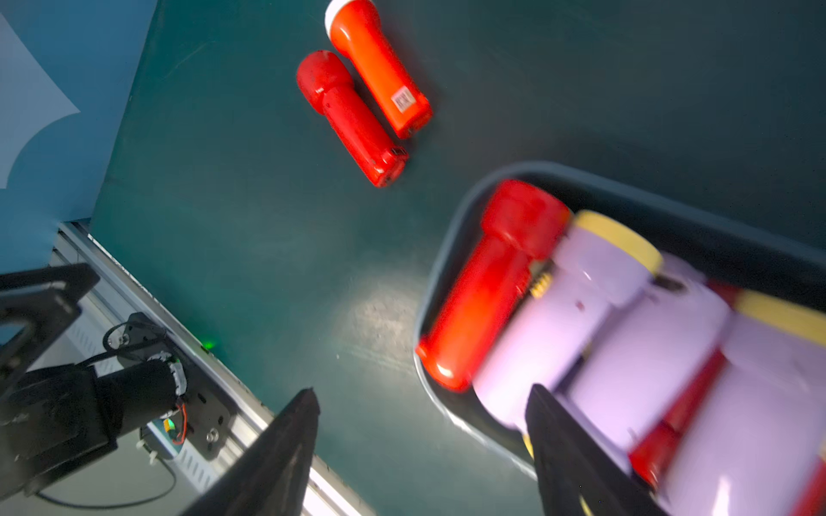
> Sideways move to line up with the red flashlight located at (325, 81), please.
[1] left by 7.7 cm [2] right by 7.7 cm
[1] left by 7.7 cm
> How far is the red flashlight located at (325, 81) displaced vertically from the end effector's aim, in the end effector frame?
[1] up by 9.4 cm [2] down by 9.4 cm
[1] up by 9.4 cm
